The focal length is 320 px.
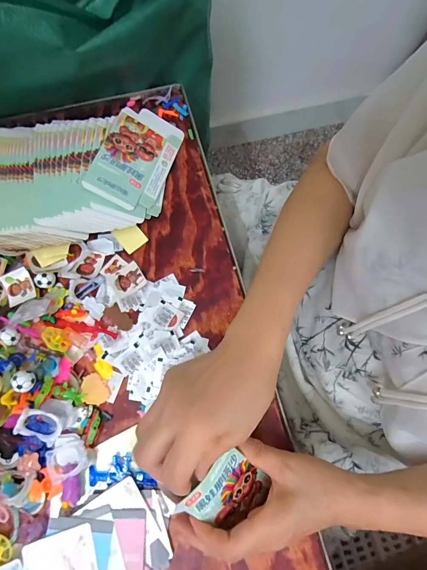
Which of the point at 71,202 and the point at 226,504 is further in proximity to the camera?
the point at 71,202

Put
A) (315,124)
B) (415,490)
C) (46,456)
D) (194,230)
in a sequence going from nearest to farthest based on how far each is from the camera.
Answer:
1. (415,490)
2. (46,456)
3. (194,230)
4. (315,124)

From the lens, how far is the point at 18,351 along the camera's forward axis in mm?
353

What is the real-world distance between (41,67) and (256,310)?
328 millimetres

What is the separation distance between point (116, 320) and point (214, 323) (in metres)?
0.12

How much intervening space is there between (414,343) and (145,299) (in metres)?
0.27

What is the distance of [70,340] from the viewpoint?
36.0 centimetres

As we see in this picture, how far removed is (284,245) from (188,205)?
162 millimetres

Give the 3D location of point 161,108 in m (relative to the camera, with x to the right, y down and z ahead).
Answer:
(-0.073, -0.247, 0.446)

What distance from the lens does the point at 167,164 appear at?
1.380 feet

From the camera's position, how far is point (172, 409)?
0.23m

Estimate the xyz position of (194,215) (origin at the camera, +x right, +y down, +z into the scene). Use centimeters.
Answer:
(-2.4, -8.9, 41.0)

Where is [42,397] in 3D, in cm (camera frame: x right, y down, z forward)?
(-17.7, 11.6, 32.8)

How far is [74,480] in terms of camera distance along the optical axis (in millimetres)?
316

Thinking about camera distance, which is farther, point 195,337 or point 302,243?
point 195,337

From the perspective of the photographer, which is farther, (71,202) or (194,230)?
(194,230)

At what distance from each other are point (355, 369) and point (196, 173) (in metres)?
0.31

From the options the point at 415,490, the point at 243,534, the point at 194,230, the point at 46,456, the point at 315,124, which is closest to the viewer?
the point at 243,534

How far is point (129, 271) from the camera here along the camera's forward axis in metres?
0.39

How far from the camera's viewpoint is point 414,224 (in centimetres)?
22.0

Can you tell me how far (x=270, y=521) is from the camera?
26.4cm

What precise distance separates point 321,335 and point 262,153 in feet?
3.10

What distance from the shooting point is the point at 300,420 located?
427 mm
